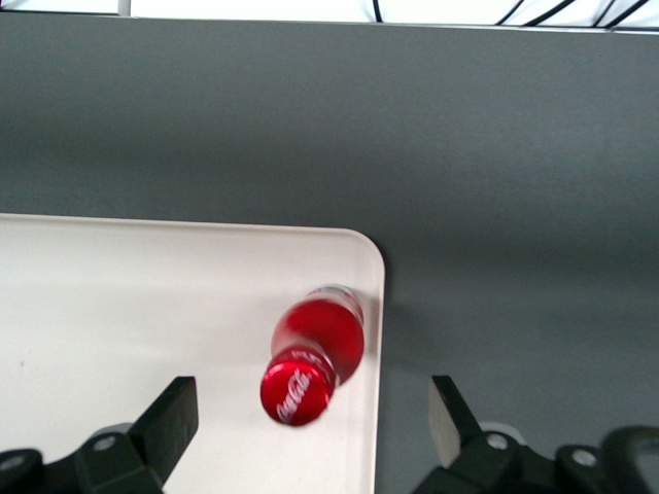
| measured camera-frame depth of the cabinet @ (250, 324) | not in this picture |
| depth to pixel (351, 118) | 335 millimetres |
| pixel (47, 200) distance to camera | 342 millimetres |
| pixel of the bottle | (314, 351) |
